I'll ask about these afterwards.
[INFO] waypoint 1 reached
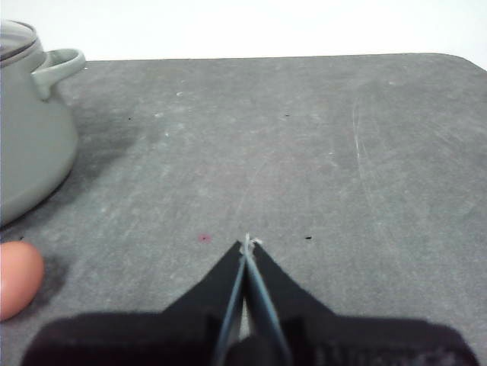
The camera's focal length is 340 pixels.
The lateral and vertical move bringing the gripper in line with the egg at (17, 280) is 15.2 cm to the left and 6.9 cm down.
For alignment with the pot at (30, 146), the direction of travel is left.
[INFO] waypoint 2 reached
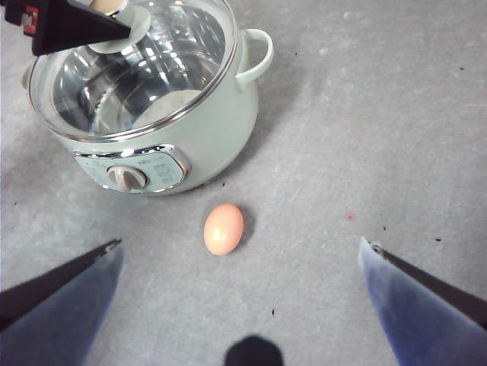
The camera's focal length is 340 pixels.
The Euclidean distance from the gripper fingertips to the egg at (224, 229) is 23.6 cm.
